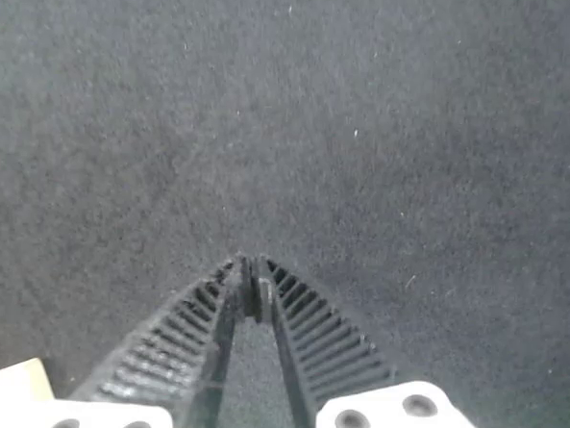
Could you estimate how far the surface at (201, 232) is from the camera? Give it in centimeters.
Looks like 15.1 cm.
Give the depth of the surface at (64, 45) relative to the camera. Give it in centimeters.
It's about 15.4 cm away.
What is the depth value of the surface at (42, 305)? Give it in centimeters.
Looks like 15.7 cm.
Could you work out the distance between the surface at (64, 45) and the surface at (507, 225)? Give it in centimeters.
About 16.2 cm apart.
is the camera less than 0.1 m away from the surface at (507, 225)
nope
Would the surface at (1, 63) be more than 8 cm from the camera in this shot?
yep
